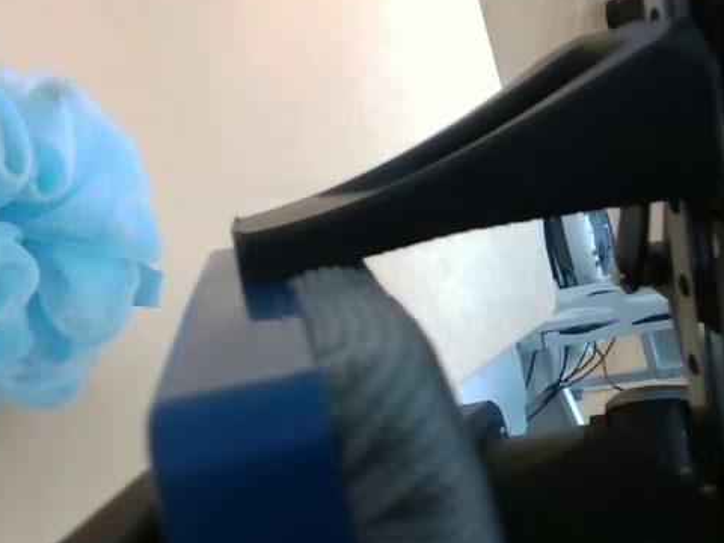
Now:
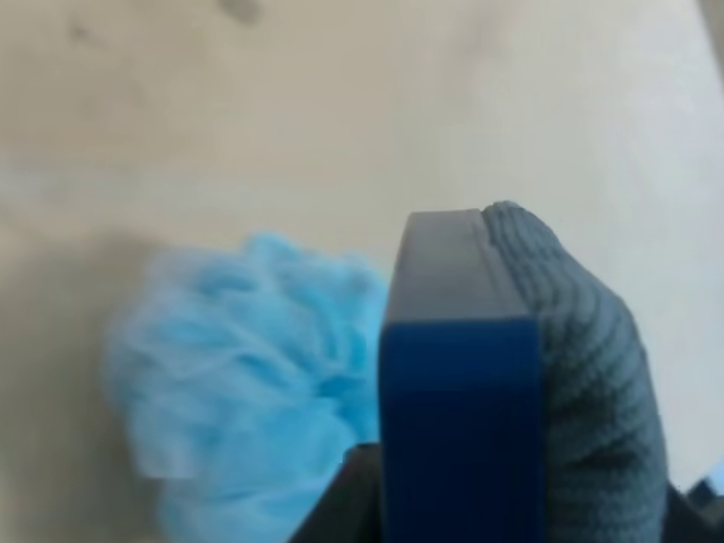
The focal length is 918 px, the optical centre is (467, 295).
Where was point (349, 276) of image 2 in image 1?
[41, 84]
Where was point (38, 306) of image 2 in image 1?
out of view
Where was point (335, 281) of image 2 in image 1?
[23, 88]
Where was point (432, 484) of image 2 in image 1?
moved
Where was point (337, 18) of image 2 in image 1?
out of view
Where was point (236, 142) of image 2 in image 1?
out of view
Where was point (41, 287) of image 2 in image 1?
out of view
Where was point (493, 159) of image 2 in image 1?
[238, 35]
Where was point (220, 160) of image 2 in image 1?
out of view
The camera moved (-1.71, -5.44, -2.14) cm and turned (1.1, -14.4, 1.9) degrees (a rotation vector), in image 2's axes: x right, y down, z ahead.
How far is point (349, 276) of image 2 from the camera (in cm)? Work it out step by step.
Match in image 1: (41, 84)
Lens distortion: small
Without the rotation = (41, 84) rotated by (-1.1, 14.4, -1.9) degrees = (292, 128)
Disparity in y = 128 - 276 = -148 px
Pixels from centre = 128 - 295 = -167 px
Depth = (focal length · move down - pixels from centre · move ahead) / disparity = (918 · (-5.44) - (-167) · (-2.14)) / (-148) = (-4993.92 - 357.38) / (-148) = -5351.3 / (-148) = 36.2 cm
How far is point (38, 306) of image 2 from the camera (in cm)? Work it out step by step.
Match in image 1: out of view, so can't triangulate
Estimated depth ≈ 37.7 cm
